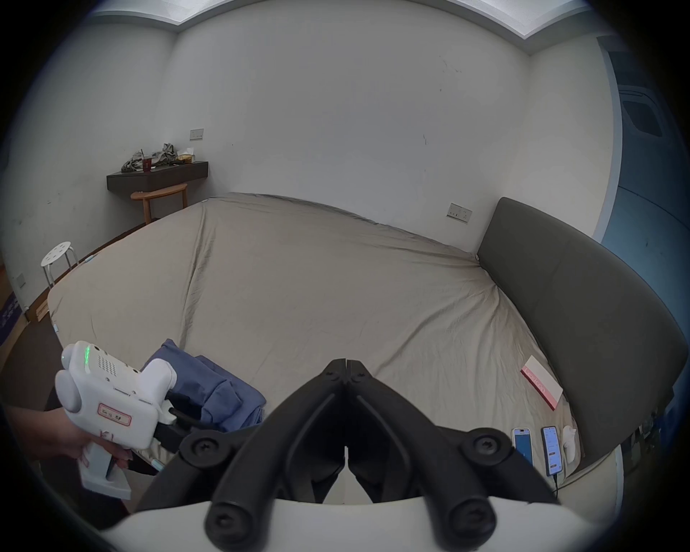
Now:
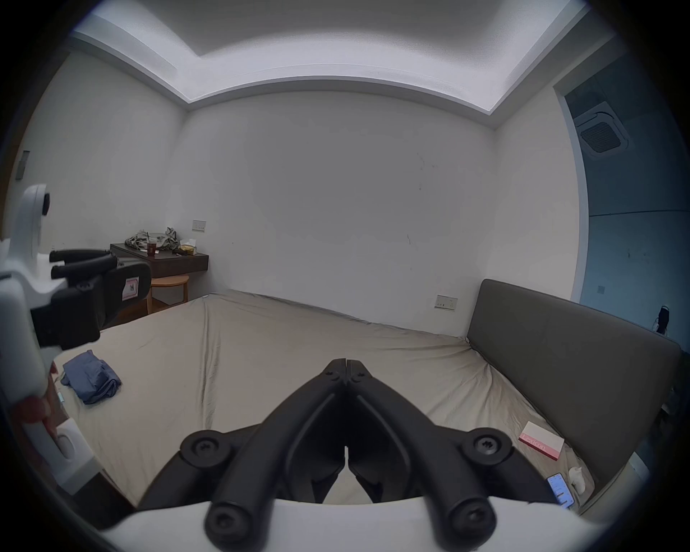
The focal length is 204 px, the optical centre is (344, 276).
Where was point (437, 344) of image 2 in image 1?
[445, 253]
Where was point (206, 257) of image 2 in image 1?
[205, 163]
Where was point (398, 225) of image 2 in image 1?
[413, 123]
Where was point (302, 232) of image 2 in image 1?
[306, 126]
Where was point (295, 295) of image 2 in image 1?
[298, 193]
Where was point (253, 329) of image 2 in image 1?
[250, 223]
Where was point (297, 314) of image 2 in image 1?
[299, 210]
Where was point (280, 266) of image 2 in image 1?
[282, 163]
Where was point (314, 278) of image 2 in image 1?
[319, 174]
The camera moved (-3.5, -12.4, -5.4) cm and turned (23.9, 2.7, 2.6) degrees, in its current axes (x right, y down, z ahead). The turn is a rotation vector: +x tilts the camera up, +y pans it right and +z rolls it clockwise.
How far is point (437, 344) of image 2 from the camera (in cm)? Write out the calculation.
Match in image 1: (445, 253)
Lens distortion: too large to triangulate
Estimated depth: about 123.9 cm
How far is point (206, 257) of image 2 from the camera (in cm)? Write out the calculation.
Match in image 1: (205, 163)
Lens distortion: too large to triangulate
Estimated depth: about 153.9 cm
